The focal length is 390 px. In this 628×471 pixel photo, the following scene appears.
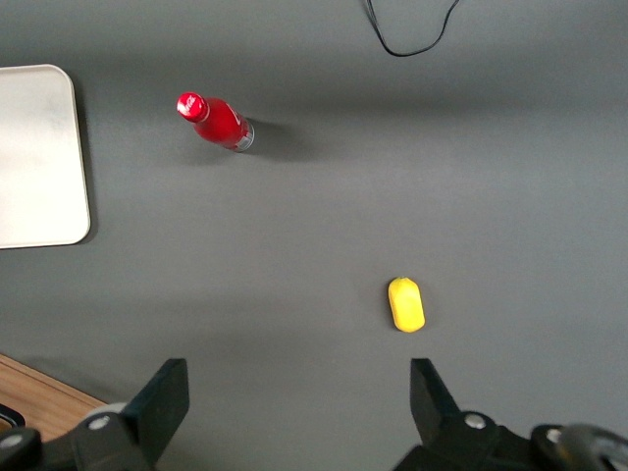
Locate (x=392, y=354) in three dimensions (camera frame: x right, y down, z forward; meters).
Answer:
(0.113, 0.193, 0.614)

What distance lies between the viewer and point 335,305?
1.977 feet

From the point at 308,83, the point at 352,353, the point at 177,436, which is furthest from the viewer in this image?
the point at 177,436

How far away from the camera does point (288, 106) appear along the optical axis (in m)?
0.57

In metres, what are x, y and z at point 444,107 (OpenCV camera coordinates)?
(0.180, -0.182, 0.567)

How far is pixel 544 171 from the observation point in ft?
1.90

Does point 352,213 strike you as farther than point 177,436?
No

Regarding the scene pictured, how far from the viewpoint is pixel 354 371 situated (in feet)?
2.02

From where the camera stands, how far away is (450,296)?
602 millimetres

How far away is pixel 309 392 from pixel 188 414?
8.59 inches

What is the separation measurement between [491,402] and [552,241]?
10.84 inches

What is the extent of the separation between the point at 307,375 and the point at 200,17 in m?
0.56

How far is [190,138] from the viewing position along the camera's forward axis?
1.876ft

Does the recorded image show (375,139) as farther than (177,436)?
No

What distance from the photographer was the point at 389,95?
56.5 centimetres

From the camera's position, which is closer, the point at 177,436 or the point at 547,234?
the point at 547,234

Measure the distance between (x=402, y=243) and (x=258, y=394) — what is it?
333 mm

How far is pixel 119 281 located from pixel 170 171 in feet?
0.61

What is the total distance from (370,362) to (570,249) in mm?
350

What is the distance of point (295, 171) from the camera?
1.894ft

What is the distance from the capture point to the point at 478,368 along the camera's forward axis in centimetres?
61.7

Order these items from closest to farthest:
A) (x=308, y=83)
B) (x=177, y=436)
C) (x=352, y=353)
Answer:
(x=308, y=83) < (x=352, y=353) < (x=177, y=436)

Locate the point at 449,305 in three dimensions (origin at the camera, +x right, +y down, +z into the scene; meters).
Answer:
(0.201, 0.113, 0.603)
